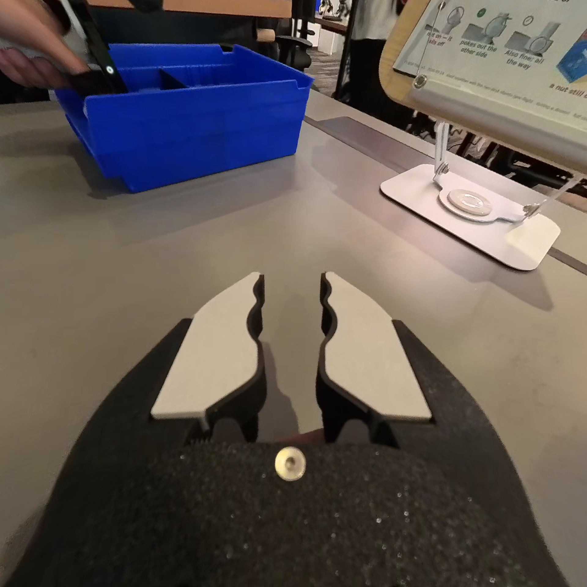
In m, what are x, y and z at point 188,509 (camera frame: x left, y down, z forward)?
(0.018, 0.038, 0.043)

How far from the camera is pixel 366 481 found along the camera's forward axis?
47 mm

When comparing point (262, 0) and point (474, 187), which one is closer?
point (474, 187)

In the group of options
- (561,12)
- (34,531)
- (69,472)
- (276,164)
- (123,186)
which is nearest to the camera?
(69,472)

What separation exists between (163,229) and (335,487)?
11.64 inches

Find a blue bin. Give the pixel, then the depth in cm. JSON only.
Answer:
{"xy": [191, 133], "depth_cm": 29.6}

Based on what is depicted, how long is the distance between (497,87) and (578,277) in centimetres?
24.0

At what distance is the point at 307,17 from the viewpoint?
180.9 cm

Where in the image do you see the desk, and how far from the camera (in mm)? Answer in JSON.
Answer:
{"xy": [159, 259], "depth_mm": 247}

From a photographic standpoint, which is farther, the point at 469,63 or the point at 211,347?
the point at 469,63

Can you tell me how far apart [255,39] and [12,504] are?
99.5 cm

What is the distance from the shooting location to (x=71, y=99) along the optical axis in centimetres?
31.8

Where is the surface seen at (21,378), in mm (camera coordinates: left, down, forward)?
(186, 58, 168)

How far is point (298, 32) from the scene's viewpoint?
2686 millimetres

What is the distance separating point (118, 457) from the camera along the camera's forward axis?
0.175ft

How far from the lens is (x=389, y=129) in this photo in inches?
21.55

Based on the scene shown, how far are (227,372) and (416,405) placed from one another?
53 mm

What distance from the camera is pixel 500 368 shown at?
0.690 ft

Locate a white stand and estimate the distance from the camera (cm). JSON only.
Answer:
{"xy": [470, 216], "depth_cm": 34.1}

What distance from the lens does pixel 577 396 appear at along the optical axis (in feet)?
0.66
